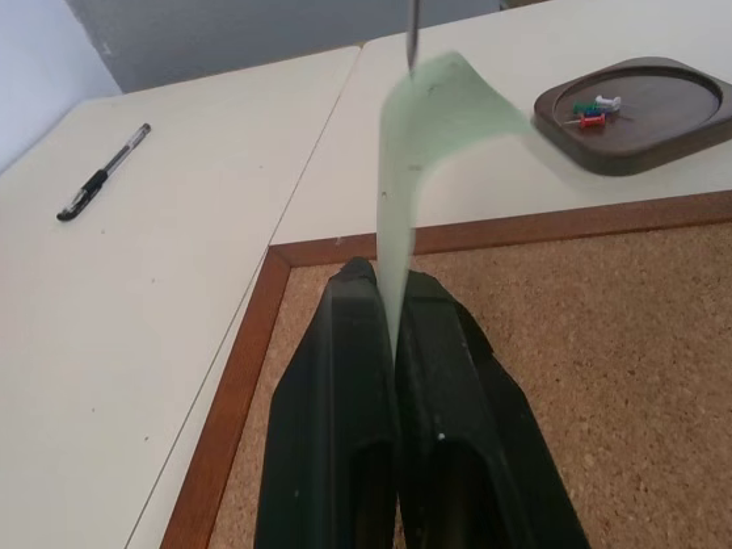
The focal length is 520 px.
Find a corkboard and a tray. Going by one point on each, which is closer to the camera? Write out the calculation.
Corkboard: at (647, 367), depth ≈ 17.5 cm
Tray: at (647, 116), depth ≈ 28.0 cm
Comparison: 17.5 < 28.0
Closer: corkboard
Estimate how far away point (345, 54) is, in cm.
51.5
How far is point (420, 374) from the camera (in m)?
0.062
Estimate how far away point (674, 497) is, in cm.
14.5
